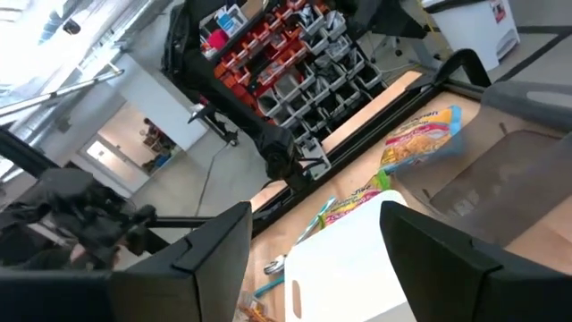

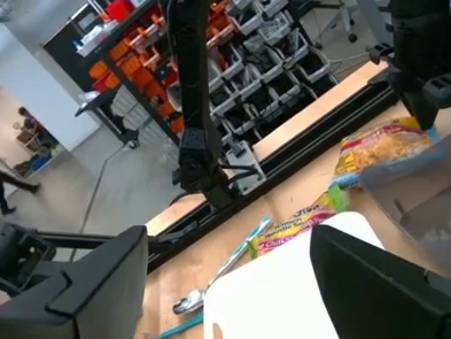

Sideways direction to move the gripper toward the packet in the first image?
right
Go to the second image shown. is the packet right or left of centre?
right
